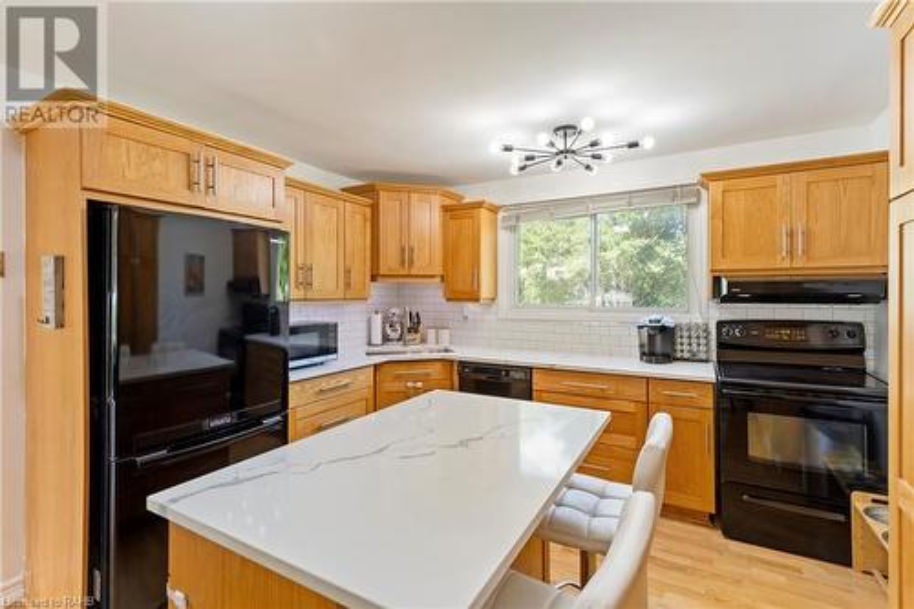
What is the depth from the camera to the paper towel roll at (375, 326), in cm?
396.7
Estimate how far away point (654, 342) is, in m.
3.082
